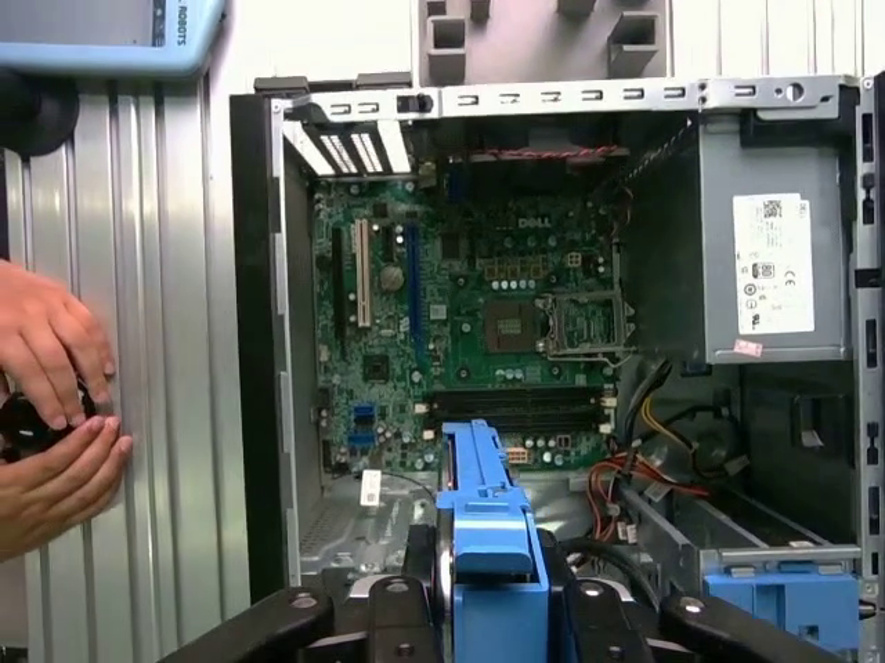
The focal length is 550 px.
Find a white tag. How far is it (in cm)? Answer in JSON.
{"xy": [772, 221], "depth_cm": 30.3}
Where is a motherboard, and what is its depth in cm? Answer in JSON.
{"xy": [462, 311], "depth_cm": 44.7}
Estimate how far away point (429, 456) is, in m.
0.443
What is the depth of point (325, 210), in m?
0.446
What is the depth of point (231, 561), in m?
0.475
